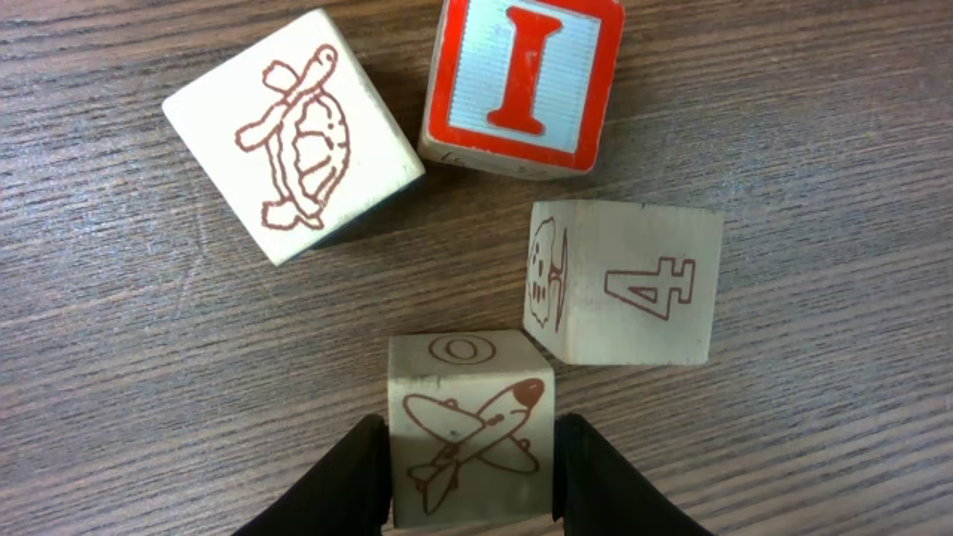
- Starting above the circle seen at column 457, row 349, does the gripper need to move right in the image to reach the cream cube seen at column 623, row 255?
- Yes
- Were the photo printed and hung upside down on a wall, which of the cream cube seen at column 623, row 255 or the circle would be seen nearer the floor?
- The cream cube
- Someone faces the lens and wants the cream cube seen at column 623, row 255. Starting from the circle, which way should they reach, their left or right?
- Left
